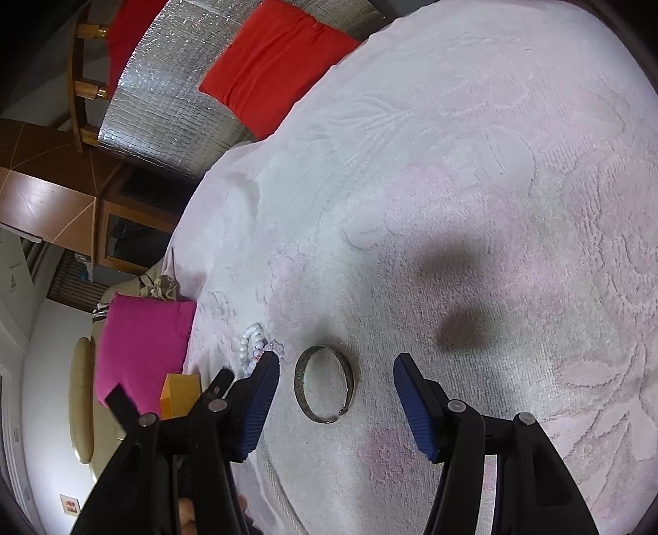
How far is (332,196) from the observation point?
23.1 centimetres

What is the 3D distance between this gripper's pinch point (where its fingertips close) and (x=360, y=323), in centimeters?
5.4

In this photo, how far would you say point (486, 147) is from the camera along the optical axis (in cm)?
12.7

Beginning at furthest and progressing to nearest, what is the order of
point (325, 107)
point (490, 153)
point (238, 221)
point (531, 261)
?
point (238, 221) > point (325, 107) > point (490, 153) > point (531, 261)

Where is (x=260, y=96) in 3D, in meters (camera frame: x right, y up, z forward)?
(-0.204, 0.538, 0.533)

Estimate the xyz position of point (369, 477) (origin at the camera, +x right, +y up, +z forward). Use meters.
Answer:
(0.025, -0.130, 0.139)

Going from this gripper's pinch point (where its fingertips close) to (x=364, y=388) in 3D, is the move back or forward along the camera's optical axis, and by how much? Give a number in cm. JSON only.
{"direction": "forward", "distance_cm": 3.3}

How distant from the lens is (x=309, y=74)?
1.554 feet

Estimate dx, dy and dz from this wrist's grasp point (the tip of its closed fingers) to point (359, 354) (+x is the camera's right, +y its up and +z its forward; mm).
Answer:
(17, -9, 44)

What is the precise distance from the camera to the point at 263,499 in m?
0.211

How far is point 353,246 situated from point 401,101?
16.5 cm

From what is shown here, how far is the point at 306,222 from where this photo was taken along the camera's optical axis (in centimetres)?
25.2

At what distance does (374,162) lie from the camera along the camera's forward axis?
0.655 ft

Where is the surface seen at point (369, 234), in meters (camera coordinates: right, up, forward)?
(0.027, 0.041, 0.187)

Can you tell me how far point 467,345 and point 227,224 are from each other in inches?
20.09

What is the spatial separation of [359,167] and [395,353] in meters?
0.165

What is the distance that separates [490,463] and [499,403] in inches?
1.38

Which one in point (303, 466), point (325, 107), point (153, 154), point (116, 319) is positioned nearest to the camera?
point (303, 466)

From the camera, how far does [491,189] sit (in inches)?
4.86

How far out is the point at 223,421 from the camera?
6.9 cm

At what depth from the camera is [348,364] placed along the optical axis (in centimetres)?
17.6

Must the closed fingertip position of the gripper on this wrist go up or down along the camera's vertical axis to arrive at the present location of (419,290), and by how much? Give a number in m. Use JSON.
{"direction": "up", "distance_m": 0.036}

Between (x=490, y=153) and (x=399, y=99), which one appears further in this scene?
(x=399, y=99)

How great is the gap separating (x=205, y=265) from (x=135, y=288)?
47.1 cm

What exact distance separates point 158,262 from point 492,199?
1132 millimetres

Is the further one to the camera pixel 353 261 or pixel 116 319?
pixel 116 319

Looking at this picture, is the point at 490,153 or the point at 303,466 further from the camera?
the point at 303,466
